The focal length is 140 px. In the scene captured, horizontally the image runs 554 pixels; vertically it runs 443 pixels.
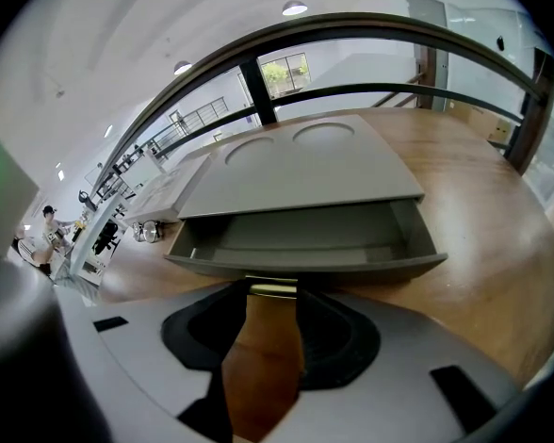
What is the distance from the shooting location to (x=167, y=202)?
0.216 metres

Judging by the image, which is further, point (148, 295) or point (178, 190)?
point (178, 190)

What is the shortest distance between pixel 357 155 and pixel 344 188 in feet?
0.167

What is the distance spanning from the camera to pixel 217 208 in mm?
139

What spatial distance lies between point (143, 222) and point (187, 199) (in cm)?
14.8

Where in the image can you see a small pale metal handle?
(271, 290)

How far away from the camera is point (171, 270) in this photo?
17.9 cm

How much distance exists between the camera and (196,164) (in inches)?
10.94

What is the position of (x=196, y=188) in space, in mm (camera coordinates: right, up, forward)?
(-117, 48, 184)

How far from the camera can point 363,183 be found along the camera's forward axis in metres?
0.101

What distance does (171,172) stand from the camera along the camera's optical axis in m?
0.318

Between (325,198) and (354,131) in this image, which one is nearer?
(325,198)

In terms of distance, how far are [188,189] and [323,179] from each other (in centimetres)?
23.7

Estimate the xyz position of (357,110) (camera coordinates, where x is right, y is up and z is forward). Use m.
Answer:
(0.227, 0.303, 0.301)

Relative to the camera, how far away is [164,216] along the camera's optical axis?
22.1 centimetres

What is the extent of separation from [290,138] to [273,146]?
2.9 cm

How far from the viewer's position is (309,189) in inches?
4.54

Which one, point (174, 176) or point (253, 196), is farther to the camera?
point (174, 176)
